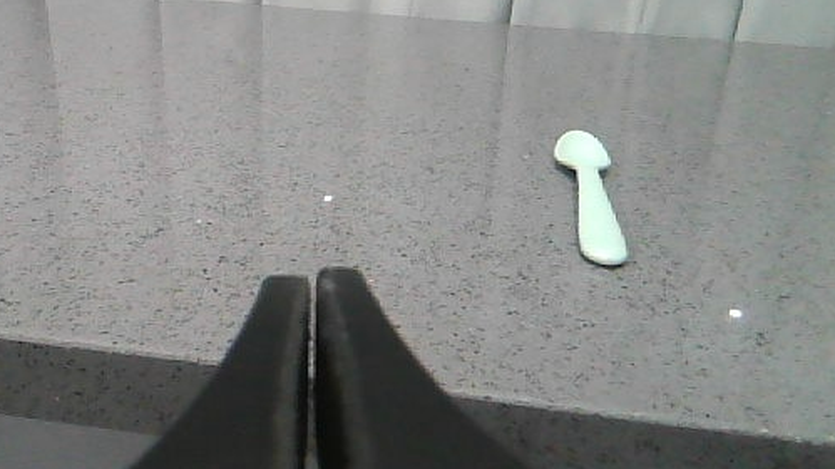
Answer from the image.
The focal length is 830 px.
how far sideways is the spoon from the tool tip 18 cm right
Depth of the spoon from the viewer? about 51 cm
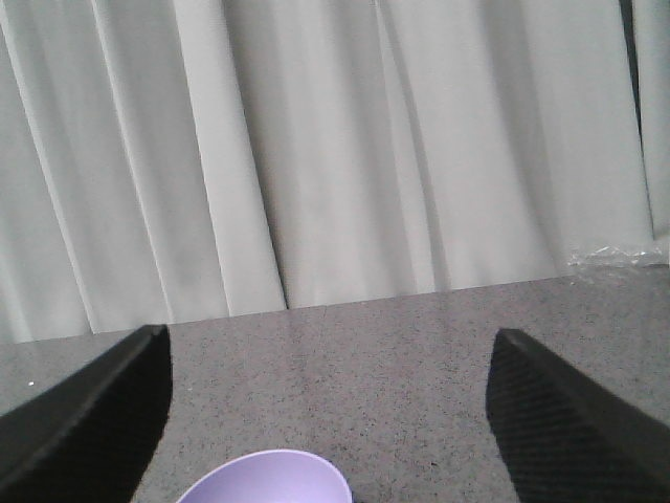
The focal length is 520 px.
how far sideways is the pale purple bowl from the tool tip 4 cm left
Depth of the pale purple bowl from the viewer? about 41 cm
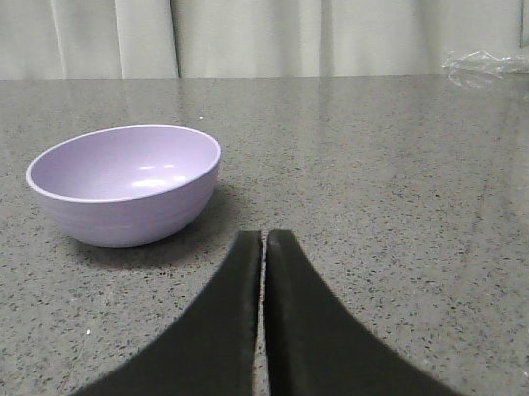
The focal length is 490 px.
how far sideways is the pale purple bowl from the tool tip 11 cm left
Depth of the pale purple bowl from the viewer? about 40 cm
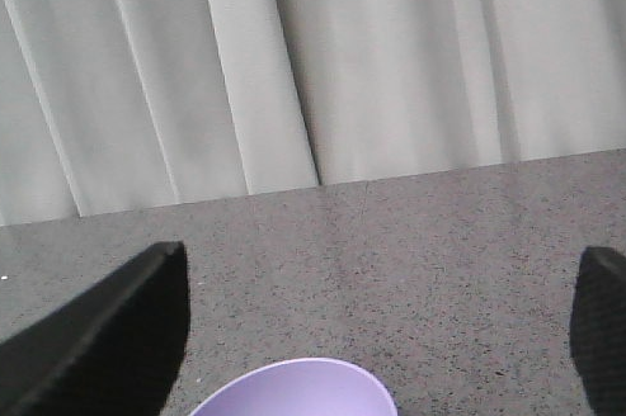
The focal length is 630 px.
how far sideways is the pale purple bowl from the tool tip 5 cm left
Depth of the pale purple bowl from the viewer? about 40 cm
